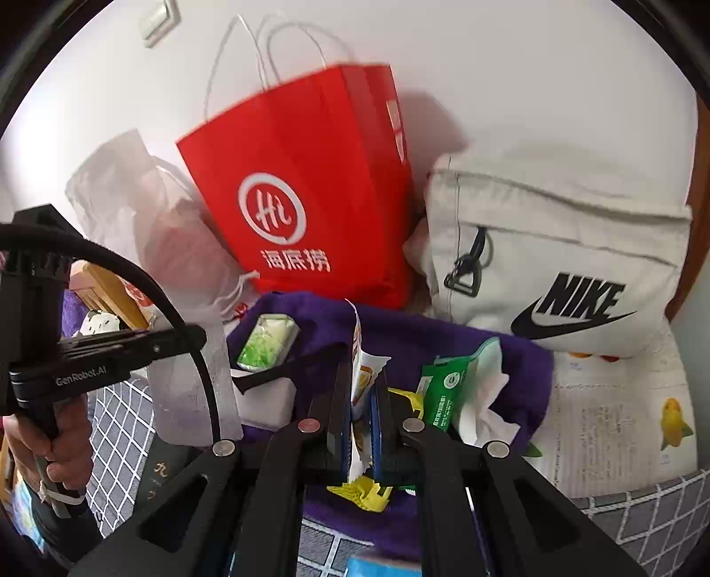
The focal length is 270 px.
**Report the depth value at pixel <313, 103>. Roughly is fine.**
Approximately 7 in

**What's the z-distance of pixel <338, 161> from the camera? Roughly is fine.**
Approximately 8 in

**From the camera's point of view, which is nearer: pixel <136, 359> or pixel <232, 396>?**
Pixel <136, 359>

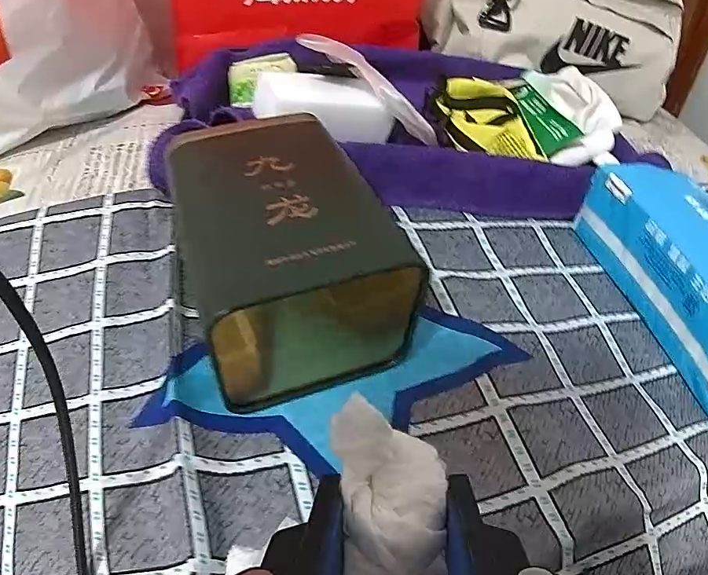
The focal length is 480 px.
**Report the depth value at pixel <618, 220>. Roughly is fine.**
Approximately 10 in

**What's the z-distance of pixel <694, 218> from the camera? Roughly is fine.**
Approximately 9 in

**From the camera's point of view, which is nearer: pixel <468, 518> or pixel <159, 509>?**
Pixel <468, 518>

